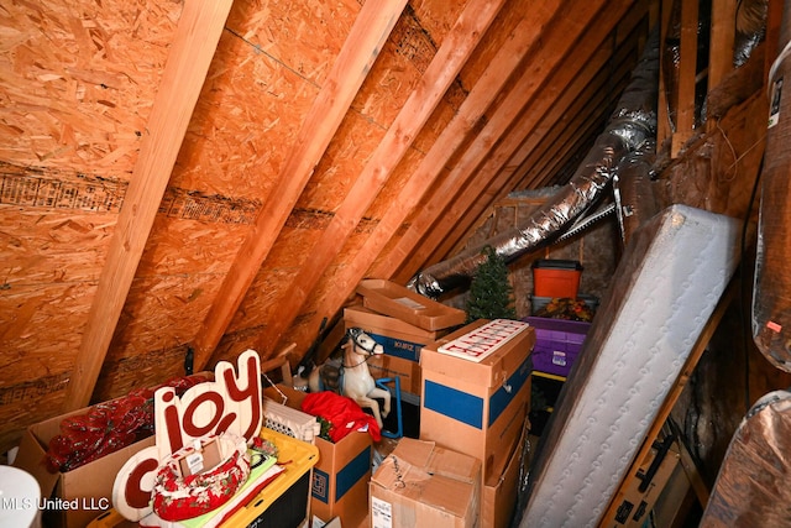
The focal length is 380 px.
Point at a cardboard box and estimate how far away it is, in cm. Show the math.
Location: (477, 396)
Endpoints: (464, 453), (490, 322)
Size in pixels = √((490 − 464)² + (453 − 322)²) = 134 px
Real size ≈ 47.9 cm
Depth = focal length × real size / size in pixels = 380 × 47.9 / 134 = 135.8 cm
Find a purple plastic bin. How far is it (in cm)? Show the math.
Location: (556, 344)
Endpoints: (546, 372), (564, 319)
Size in pixels = √((564 − 546)² + (372 − 319)²) = 56 px
Real size ≈ 32.3 cm
Depth = focal length × real size / size in pixels = 380 × 32.3 / 56 = 219.2 cm
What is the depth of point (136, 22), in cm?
91.4
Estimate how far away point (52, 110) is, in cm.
91.7
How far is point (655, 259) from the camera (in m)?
1.035
